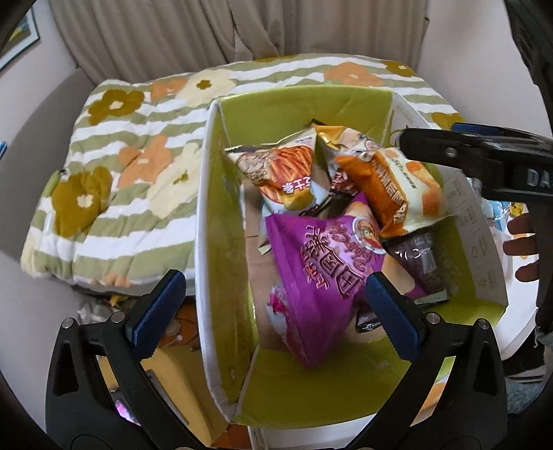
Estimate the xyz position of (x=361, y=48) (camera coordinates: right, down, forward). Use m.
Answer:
(0.505, -0.992, 0.903)

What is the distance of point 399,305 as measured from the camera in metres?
0.078

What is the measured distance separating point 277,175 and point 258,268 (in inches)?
4.57

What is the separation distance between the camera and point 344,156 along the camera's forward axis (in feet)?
0.724

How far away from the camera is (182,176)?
57.8cm

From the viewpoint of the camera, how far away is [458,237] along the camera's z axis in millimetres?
174

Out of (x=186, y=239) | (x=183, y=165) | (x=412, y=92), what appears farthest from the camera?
(x=412, y=92)

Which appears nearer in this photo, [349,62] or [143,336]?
[143,336]

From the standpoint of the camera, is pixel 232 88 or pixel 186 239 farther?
pixel 232 88

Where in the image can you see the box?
(221, 242)

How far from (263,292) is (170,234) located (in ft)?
1.144

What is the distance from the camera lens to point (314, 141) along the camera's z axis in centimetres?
23.5

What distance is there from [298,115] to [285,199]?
0.127m

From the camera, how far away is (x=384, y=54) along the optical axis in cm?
92.1

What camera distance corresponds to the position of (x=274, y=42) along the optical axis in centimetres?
85.8

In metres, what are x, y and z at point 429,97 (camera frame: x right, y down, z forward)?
(0.752, -0.575, 0.720)

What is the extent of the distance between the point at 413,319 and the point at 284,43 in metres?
1.265

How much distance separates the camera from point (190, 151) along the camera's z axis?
0.628m
